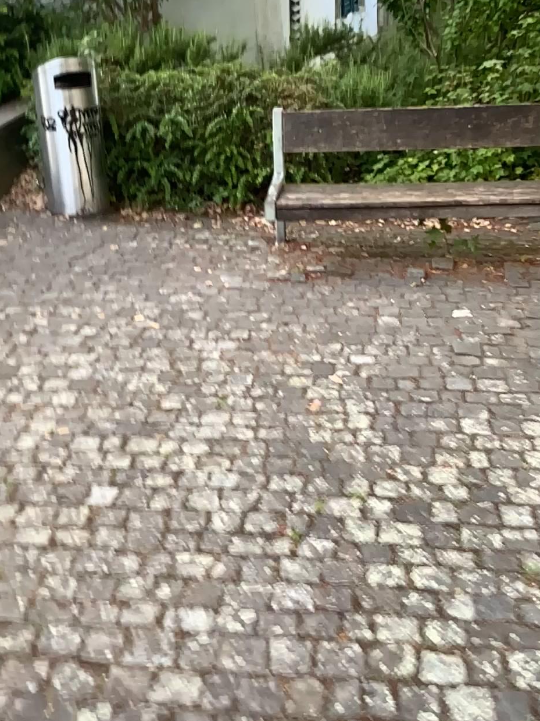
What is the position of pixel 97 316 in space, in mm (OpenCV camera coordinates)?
(-759, -196, 4055)

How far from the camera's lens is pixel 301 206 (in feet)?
14.8

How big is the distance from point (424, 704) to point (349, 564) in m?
0.50

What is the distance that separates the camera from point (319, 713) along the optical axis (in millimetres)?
1940

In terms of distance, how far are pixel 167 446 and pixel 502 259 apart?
235 centimetres

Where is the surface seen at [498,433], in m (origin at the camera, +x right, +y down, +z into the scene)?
(0.74, 0.24, 3.03)

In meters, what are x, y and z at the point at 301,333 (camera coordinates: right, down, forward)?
(0.13, -0.11, 3.85)

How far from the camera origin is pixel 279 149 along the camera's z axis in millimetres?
4738

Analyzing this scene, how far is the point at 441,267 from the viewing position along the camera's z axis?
461 cm

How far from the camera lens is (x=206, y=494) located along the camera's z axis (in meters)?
2.72

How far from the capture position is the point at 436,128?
4.77 meters

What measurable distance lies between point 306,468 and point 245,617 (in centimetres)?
71

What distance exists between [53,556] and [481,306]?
7.69 ft

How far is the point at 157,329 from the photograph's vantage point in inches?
154

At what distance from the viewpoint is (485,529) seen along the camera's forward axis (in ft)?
8.32

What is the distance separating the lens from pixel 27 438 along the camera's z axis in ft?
10.00
